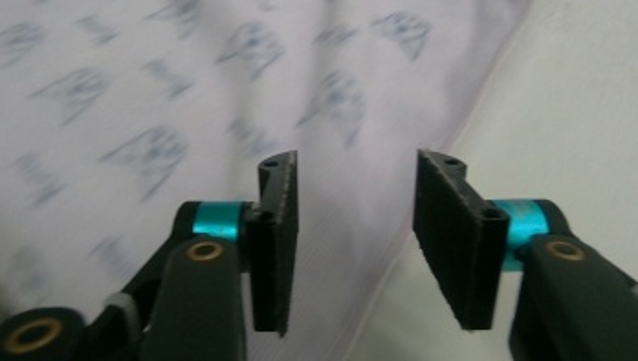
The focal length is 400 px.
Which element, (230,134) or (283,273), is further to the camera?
(230,134)

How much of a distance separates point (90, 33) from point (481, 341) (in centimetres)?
20.3

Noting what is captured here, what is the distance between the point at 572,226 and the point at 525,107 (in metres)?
0.049

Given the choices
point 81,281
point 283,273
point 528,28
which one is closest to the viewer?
point 283,273

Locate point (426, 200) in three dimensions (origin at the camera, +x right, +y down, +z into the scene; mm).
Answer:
(25, 5, 92)

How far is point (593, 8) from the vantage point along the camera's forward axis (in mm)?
176

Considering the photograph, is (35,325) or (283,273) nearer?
(35,325)

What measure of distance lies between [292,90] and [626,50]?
13.8cm

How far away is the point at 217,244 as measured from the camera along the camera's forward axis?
7.0cm

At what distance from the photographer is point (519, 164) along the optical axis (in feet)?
0.450

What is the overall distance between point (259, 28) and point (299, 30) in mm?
19

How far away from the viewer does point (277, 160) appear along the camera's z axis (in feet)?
0.315

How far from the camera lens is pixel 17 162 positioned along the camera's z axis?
147 mm

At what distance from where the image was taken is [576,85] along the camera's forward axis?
0.506ft

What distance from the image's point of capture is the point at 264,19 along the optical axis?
18.2 cm

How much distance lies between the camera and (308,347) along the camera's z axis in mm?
111

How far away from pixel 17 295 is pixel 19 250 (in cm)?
3.0

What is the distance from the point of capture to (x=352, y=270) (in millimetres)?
121

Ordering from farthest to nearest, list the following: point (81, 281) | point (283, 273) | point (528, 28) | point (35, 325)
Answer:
point (528, 28) → point (81, 281) → point (283, 273) → point (35, 325)

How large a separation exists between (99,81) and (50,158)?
1.56 inches

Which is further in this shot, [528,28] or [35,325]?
[528,28]

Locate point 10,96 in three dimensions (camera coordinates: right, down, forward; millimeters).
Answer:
(-131, -36, 165)

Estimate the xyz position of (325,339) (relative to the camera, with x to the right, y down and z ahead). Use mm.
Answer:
(2, 44, 112)
